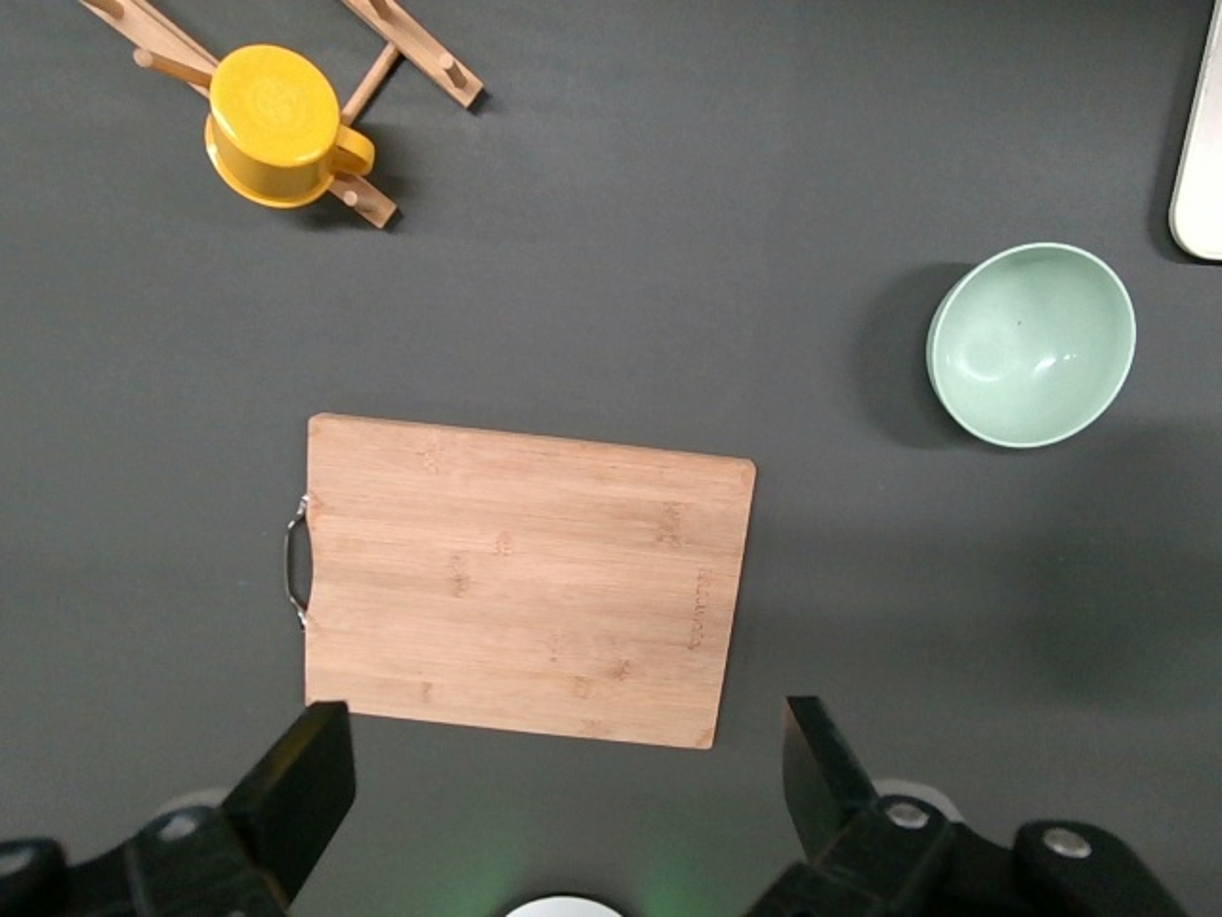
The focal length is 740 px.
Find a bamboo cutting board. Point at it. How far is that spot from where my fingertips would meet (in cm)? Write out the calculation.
Where the fingertips would meet: at (570, 746), depth ≈ 16.4 cm
Bamboo cutting board: at (531, 583), depth ≈ 56.6 cm
Ahead = object depth - fingertip depth = 56.6 - 16.4 = 40.2 cm
Right of the fingertips ≈ -5.5 cm
Down from the fingertips ≈ 2.7 cm
Distance = sqrt(ahead^2 + right^2 + down^2) = sqrt(40.2^2 + (-5.5)^2 + 2.7^2) = 40.7 cm
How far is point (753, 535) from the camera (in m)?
0.568
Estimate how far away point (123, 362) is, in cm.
54.2
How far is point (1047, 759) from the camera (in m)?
0.608
